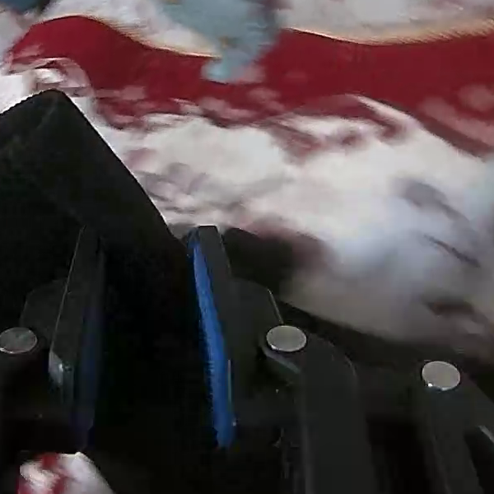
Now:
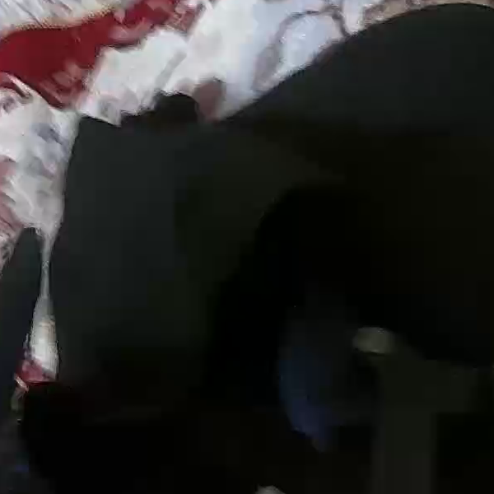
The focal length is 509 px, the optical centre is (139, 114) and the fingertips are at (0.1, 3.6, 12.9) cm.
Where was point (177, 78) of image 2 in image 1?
[272, 205]
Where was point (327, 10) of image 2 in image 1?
[462, 257]
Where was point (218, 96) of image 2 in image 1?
[314, 260]
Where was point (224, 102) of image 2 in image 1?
[318, 271]
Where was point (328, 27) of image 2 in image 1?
[458, 277]
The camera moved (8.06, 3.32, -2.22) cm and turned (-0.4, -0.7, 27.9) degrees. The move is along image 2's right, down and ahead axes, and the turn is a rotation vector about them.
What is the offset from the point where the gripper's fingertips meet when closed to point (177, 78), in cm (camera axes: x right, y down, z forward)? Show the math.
Same point in image 1: (272, 205)
Lens distortion: small
Without the rotation = (272, 205) rotated by (0.4, 0.7, -27.9) degrees = (305, 127)
Parallax in x = 305 - 177 = 128 px
Pixels from centre = 305 - 139 = 166 px
Depth = (focal length * move right - pixels from centre * move ahead) / parallax = (509 * 8.06 - 166 * (-2.22)) / 128 = (4102.54 - (-368.52)) / 128 = 4471.06 / 128 = 34.9 cm
Right of the camera = (x - centre x) * depth / focal length = (177 - 139) * 34.9 / 509 = 2.6 cm
Down from the camera = (y - centre y) * depth / focal length = (78 - 114) * 34.9 / 509 = -2.5 cm
Offset = (right, down, depth) - fingertips = (2.6, -2.5, 34.9) - (0.1, 3.6, 12.9) = (2.5, -6.1, 22.0) cm
Between the fingers? no
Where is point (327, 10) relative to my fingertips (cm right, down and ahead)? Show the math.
Same point in image 1: (462, 257)
Lens distortion: too large to triangulate
Depth ≈ 21.3 cm
Right of the camera ≈ 8.4 cm
Down from the camera ≈ -4.7 cm
Offset = (right, down, depth) - fingertips = (8.4, -4.7, 21.3) - (0.1, 3.6, 12.9) = (8.3, -8.3, 8.4) cm
Between the fingers? no
